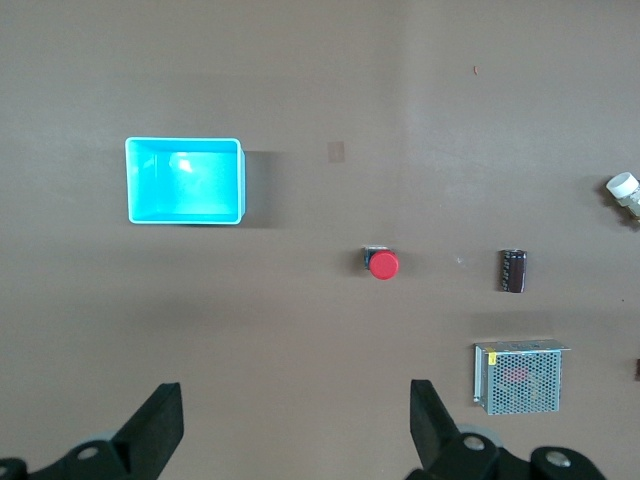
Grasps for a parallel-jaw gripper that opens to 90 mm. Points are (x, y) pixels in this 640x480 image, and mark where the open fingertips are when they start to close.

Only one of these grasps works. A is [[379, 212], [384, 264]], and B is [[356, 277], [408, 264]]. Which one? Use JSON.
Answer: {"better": "B", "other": "finger_hits_object"}

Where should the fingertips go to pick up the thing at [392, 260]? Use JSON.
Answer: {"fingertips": [[366, 277], [395, 246]]}

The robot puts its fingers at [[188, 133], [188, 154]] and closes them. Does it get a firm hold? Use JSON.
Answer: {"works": true}

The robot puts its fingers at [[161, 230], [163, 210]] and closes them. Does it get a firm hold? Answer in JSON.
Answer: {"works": true}

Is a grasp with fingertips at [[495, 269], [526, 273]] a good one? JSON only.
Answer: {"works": true}

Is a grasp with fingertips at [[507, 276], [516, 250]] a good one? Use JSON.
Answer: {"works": false, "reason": "too_narrow"}

